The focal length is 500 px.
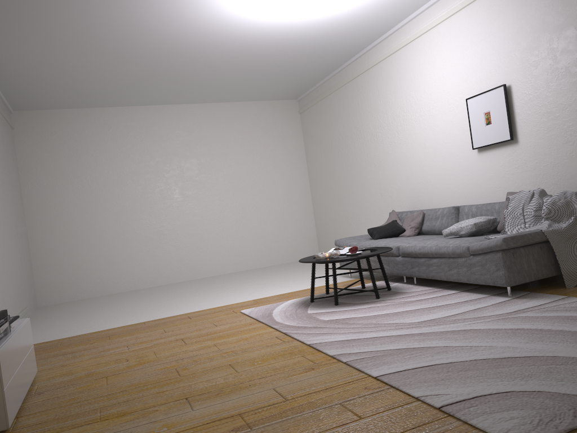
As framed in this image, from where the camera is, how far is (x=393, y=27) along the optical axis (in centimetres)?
668

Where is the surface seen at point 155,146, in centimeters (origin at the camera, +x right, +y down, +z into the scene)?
(-275, -127, 895)

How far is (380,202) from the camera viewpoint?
7.67m

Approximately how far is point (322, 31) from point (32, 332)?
16.5 feet

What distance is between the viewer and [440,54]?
5974 mm

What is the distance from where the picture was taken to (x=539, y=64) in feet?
15.5

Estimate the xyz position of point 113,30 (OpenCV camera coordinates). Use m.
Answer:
(-2.16, -2.07, 5.54)

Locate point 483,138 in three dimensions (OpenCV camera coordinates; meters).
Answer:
(1.90, -0.85, 5.42)

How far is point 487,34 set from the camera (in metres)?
5.26

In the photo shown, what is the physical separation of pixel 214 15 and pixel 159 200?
13.9 ft

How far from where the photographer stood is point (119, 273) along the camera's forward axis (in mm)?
8622

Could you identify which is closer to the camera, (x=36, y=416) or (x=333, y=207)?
(x=36, y=416)

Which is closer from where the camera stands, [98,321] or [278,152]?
[98,321]

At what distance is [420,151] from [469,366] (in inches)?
174

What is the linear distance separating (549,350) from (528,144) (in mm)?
2917

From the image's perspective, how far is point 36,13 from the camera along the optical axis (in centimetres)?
490

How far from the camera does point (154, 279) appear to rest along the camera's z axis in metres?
8.84

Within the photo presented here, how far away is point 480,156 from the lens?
5.59 metres

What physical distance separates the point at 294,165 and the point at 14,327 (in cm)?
719

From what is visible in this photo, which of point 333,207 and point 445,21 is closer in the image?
point 445,21

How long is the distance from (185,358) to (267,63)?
5.18 meters

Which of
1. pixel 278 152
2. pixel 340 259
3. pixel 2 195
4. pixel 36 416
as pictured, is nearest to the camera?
pixel 36 416

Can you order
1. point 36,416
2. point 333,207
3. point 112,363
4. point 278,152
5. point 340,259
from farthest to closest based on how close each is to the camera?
point 278,152, point 333,207, point 340,259, point 112,363, point 36,416
